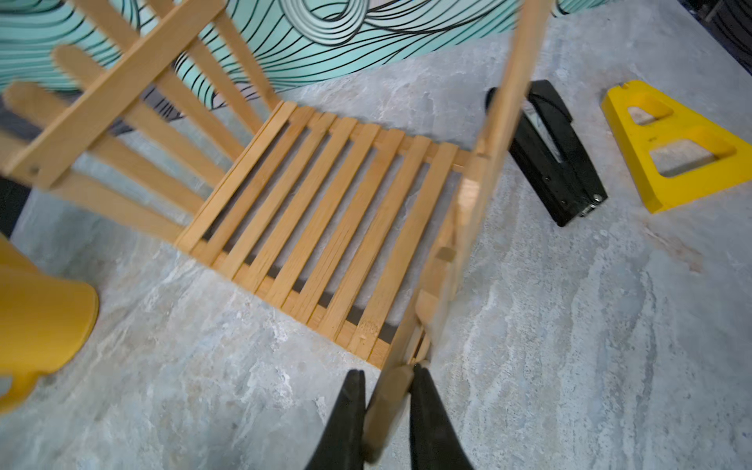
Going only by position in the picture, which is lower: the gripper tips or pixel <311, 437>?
pixel <311, 437>

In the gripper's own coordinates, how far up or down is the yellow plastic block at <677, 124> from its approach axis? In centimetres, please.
up: 6.2

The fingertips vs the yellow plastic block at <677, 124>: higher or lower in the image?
lower

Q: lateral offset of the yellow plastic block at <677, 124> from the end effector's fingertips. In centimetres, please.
right: 27.6

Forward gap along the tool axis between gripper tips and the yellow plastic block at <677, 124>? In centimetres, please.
20.4

